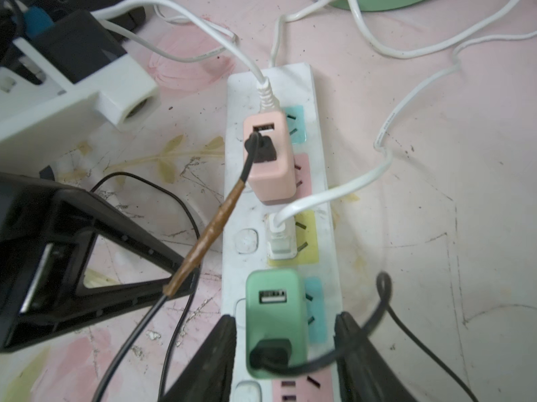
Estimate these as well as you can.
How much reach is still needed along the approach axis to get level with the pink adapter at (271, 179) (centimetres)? About 5.4 centimetres
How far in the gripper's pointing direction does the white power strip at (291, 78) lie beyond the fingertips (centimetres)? About 16.8 centimetres
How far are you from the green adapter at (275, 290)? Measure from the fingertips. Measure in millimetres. About 16 millimetres
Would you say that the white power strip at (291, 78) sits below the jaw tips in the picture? No
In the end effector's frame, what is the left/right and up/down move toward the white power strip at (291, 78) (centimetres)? 0.6 centimetres to the right; 8.7 centimetres up
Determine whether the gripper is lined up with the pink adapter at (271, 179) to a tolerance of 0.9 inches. No
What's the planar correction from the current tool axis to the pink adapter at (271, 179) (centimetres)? 0.7 centimetres to the left; 4.1 centimetres up
